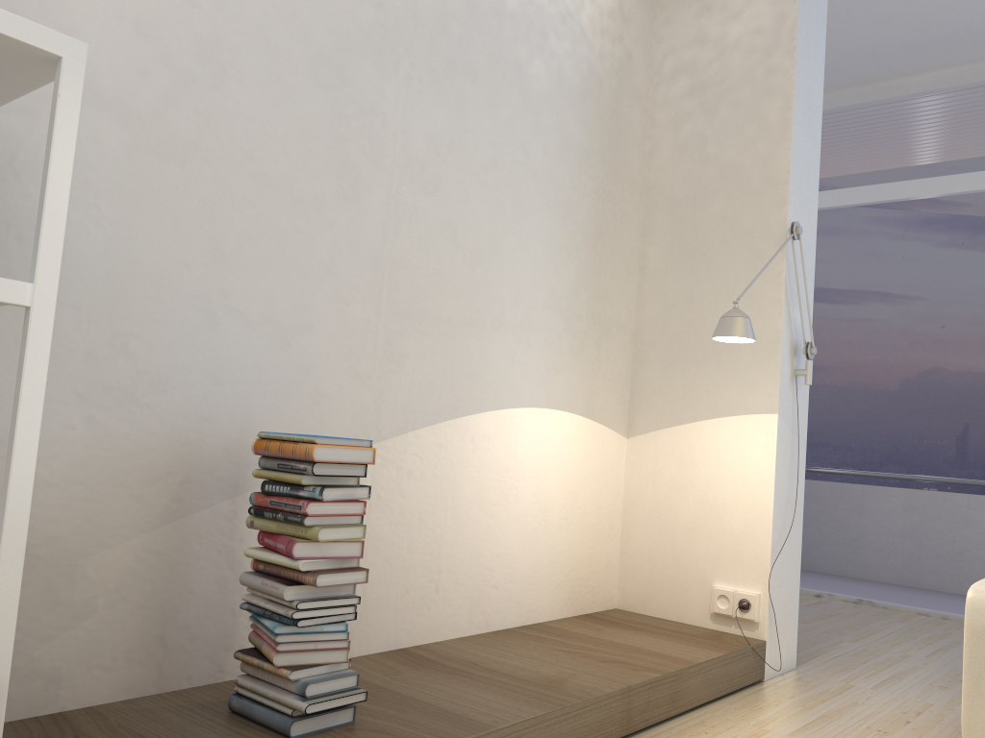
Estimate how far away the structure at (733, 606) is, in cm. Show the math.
Edge pixels: (711, 599), (759, 608)
Real span ≈ 20.4 cm
Apparent span = √((759 − 711)² + (608 − 599)²) = 49 px
Focal length ≈ 850 px
Distance from the camera = focal length × real span / apparent span = 850 × 20.4 / 49 = 353.9 cm
